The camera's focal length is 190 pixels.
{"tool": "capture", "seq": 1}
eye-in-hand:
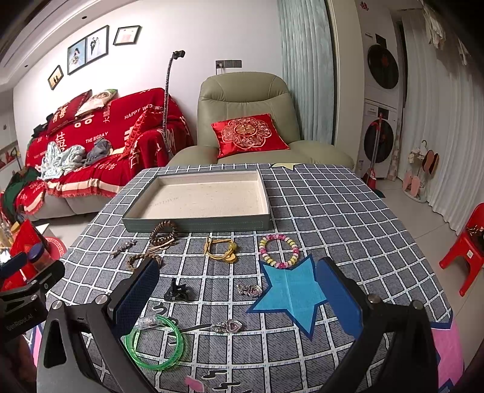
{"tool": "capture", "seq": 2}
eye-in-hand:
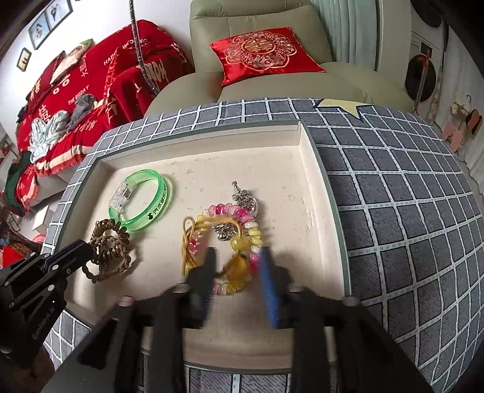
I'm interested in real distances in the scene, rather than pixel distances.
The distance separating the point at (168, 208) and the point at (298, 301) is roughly 152 mm.
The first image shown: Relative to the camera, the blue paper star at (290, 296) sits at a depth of 218 mm.
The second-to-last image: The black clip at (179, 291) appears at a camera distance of 222 mm.
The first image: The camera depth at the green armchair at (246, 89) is 1225 mm.
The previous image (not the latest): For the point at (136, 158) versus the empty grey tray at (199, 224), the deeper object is the point at (136, 158).
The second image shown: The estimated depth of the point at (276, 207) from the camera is 161 mm.
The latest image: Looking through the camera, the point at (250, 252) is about 132 mm away.
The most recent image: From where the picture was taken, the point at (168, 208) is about 179 mm away.
